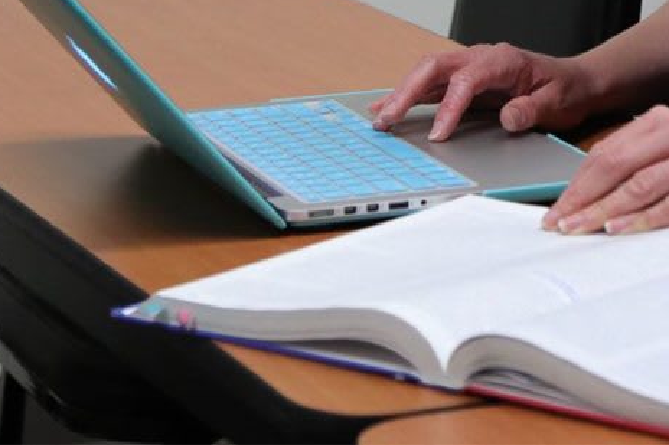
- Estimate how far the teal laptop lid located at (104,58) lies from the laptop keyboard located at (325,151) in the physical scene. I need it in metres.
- 0.165 m
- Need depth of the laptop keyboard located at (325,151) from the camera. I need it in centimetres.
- 149.1 cm
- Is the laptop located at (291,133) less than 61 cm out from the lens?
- no
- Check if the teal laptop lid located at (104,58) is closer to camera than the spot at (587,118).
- yes
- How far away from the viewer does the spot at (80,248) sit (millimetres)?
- 1377 mm
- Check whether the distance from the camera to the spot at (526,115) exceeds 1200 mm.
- yes
